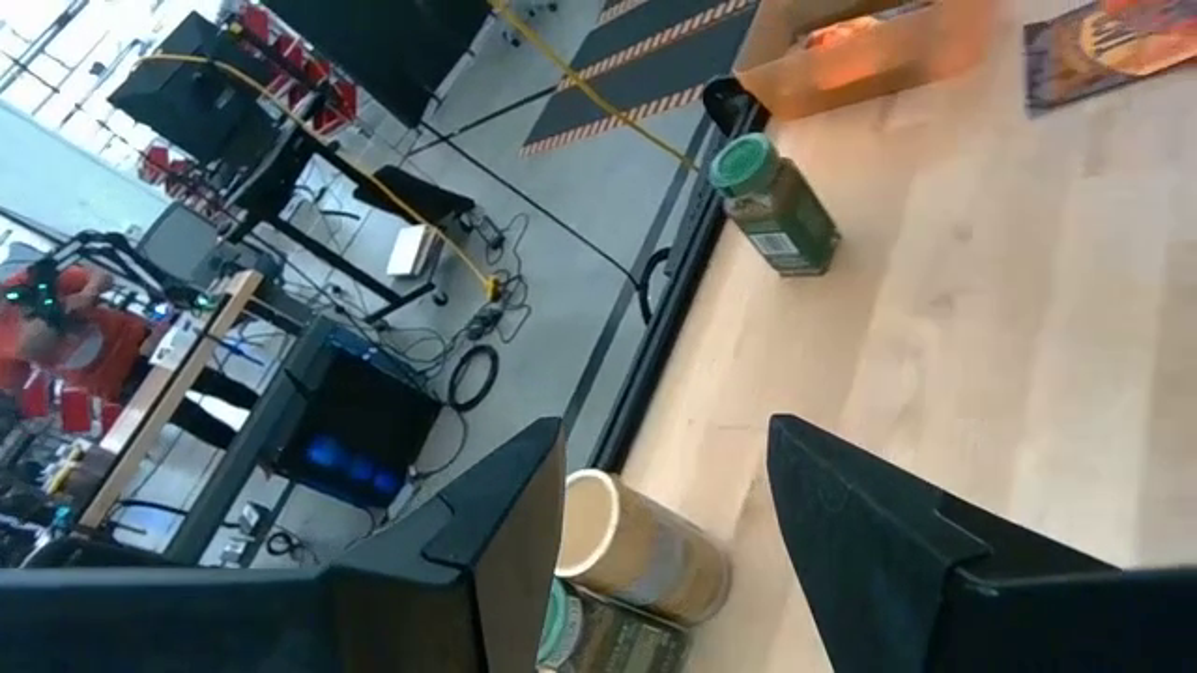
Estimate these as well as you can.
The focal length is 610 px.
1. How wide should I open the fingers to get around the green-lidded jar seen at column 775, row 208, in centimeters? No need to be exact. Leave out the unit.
5
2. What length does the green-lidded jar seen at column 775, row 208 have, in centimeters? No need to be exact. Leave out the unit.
11
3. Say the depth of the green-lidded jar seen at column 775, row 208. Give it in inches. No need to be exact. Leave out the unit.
16
